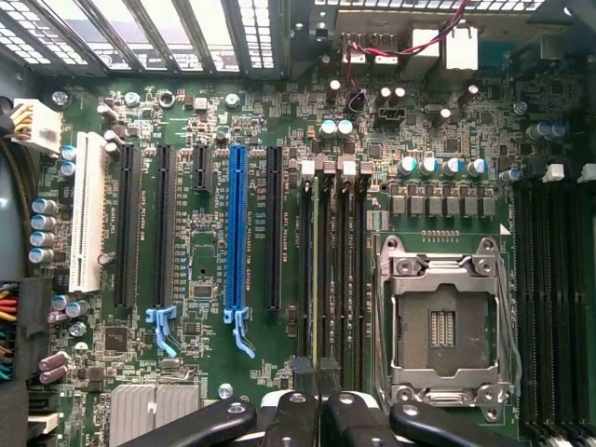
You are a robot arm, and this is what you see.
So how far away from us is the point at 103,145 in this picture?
8.1 inches

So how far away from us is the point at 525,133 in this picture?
8.5 inches

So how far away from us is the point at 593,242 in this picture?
8.4 inches

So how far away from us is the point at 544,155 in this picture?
8.5 inches

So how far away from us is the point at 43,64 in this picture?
7.9 inches

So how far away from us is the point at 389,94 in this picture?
8.1 inches

